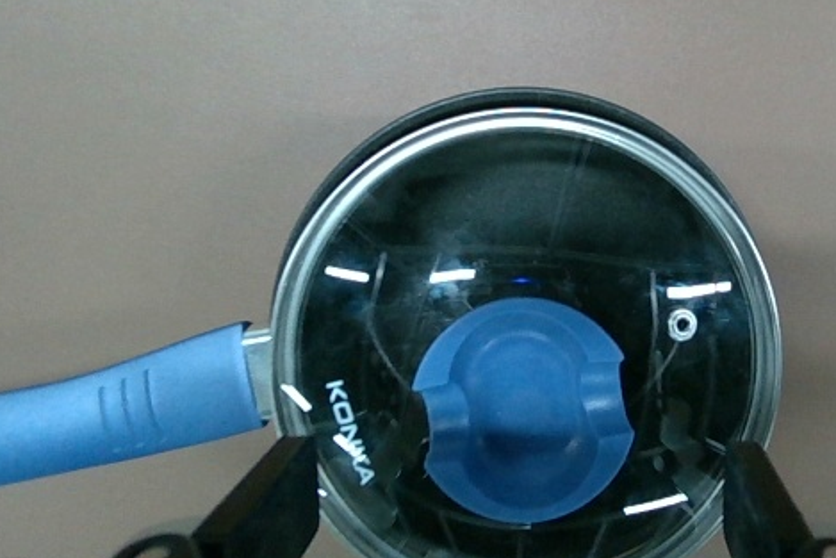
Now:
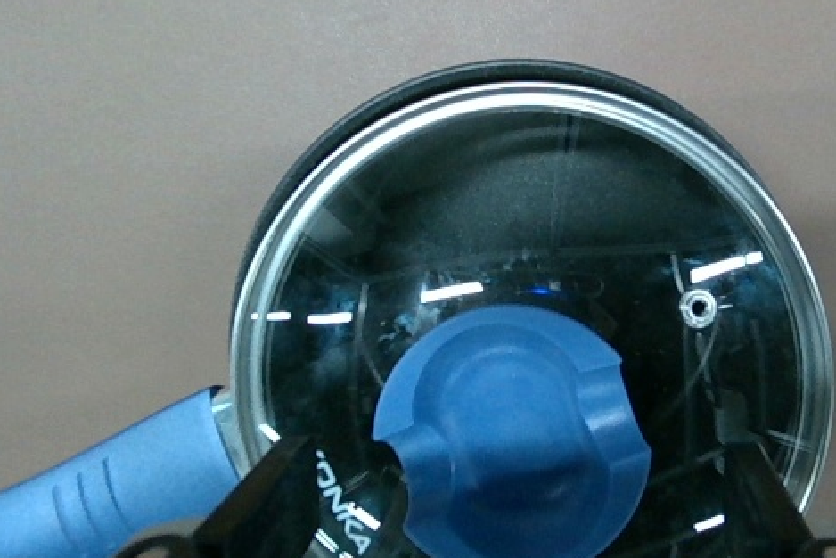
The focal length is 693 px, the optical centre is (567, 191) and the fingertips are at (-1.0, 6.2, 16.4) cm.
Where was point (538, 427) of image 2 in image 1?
[543, 401]
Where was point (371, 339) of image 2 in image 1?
[384, 302]
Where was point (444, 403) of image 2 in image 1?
[472, 369]
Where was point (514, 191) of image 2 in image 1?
[524, 192]
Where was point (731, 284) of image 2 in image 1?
[709, 308]
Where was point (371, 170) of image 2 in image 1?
[412, 163]
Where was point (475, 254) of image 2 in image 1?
[481, 242]
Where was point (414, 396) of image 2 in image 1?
[453, 360]
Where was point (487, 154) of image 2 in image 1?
[507, 157]
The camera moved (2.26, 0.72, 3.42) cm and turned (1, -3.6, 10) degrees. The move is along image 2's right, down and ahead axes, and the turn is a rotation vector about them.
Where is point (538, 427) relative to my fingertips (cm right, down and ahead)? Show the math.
Same point in image 1: (543, 401)
Lens distortion: small
Without the rotation = (543, 401) rotated by (-1, 3.6, -10) degrees = (624, 412)
Shift in x = 624 - 538 = 86 px
Pixels from centre = 624 - 567 = 57 px
Depth = (focal length * move right - pixels from centre * move ahead) / shift = (693 * 2.26 - 57 * 3.42) / 86 = (1566.18 - 194.94) / 86 = 1371.24 / 86 = 15.9 cm
Right of the camera = (x - centre x) * depth / focal length = (538 - 567) * 15.9 / 693 = -0.7 cm
Down from the camera = (y - centre y) * depth / focal length = (427 - 191) * 15.9 / 693 = 5.4 cm
Offset = (right, down, depth) - fingertips = (-0.7, 5.4, 15.9) - (-1.0, 6.2, 16.4) = (0.3, -0.8, -0.5) cm
Between the fingers? yes
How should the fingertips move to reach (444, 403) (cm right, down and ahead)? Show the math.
Same point in image 1: (472, 369)
Lens distortion: small
Without the rotation = (472, 369) rotated by (-1, 3.6, -10) degrees = (549, 391)
Shift in x = 549 - 444 = 105 px
Pixels from centre = 549 - 567 = -18 px
Depth = (focal length * move right - pixels from centre * move ahead) / shift = (693 * 2.26 - (-18) * 3.42) / 105 = (1566.18 - (-61.56)) / 105 = 1627.74 / 105 = 15.5 cm
Right of the camera = (x - centre x) * depth / focal length = (444 - 567) * 15.5 / 693 = -2.8 cm
Down from the camera = (y - centre y) * depth / focal length = (403 - 191) * 15.5 / 693 = 4.7 cm
Offset = (right, down, depth) - fingertips = (-2.8, 4.7, 15.5) - (-1.0, 6.2, 16.4) = (-1.8, -1.5, -0.9) cm
Between the fingers? maybe
